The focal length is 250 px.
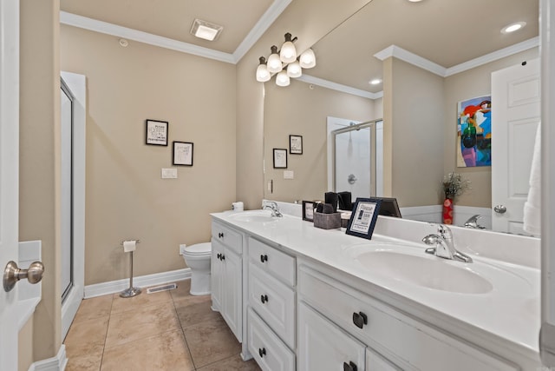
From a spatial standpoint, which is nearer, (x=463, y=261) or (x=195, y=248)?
(x=463, y=261)

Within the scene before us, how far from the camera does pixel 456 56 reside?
1080 mm

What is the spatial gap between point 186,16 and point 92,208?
2033mm

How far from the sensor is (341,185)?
171 centimetres

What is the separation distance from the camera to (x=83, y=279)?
240 cm

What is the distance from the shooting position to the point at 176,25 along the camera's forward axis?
252cm

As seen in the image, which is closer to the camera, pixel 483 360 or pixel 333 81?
pixel 483 360

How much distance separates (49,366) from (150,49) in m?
2.76

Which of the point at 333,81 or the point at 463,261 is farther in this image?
the point at 333,81

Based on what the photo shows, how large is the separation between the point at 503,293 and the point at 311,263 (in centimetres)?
57

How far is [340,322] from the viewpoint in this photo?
86cm

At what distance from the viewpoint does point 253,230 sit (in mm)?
1467

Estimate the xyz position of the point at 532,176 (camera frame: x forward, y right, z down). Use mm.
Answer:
(728, 728, -25)

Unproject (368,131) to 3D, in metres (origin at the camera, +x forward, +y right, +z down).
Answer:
(1.48, 0.53, -0.31)

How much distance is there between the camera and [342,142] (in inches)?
67.0

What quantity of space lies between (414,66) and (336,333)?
1.25 metres

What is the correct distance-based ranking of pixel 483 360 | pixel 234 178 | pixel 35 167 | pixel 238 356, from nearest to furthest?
pixel 483 360
pixel 35 167
pixel 238 356
pixel 234 178

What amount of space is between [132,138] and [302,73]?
5.98 feet

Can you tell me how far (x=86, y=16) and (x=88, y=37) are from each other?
173mm

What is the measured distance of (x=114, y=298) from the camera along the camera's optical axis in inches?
95.3

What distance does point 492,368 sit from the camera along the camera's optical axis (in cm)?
51

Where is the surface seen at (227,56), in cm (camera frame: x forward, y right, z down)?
(307, -60, -156)

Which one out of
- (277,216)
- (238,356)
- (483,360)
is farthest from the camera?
(277,216)
